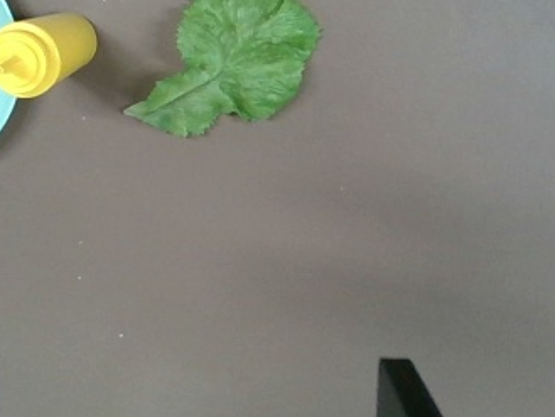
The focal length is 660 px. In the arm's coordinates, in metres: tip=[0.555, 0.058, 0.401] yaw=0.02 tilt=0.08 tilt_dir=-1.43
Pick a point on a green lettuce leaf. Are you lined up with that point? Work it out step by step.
Green lettuce leaf: at (248, 37)
Spot straight below the gripper: (213, 115)
Offset right in the picture ≈ 0.030 m
Offset up in the picture ≈ 0.064 m
Picture right, in the arm's axes = (cos(yaw), sin(yaw)) = (cos(0.02), sin(0.02)) = (1.000, 0.020)
Picture up, in the arm's axes = (-sin(yaw), cos(yaw)) = (-0.020, 1.000)
Move = offset right × picture right + offset up × picture up = 0.030 × (1.000, 0.020) + 0.064 × (-0.020, 1.000) = (0.029, 0.065) m
Goal = tip + move = (0.555, 0.058) + (0.029, 0.065) = (0.584, 0.123) m
Distance to move = √(0.029² + 0.065²) = 0.071 m
Lined up (within 0.02 m)? 0.071 ≥ 0.02, so no
